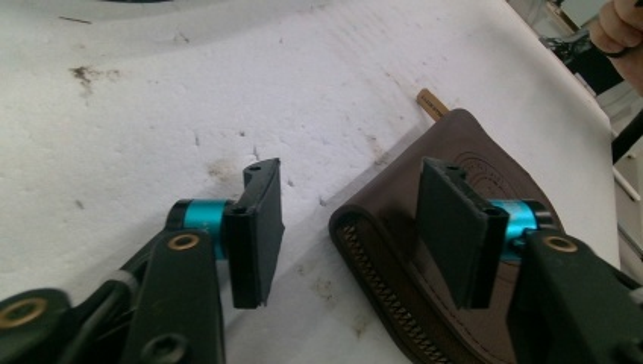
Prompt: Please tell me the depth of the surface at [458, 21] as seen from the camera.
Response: In this image, the depth of the surface at [458, 21] is roughly 29.6 centimeters.

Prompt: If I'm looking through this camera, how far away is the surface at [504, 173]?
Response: The distance from the camera to the surface at [504, 173] is 14.7 centimeters.

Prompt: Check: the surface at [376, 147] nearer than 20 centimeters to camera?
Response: Yes.

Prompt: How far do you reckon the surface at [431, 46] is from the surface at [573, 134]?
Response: distance from the surface at [431, 46] to the surface at [573, 134] is roughly 18.7 centimeters

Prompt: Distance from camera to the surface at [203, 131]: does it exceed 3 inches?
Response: Yes.

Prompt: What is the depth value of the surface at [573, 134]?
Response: In camera coordinates, the surface at [573, 134] has a depth of 31.6 centimeters.

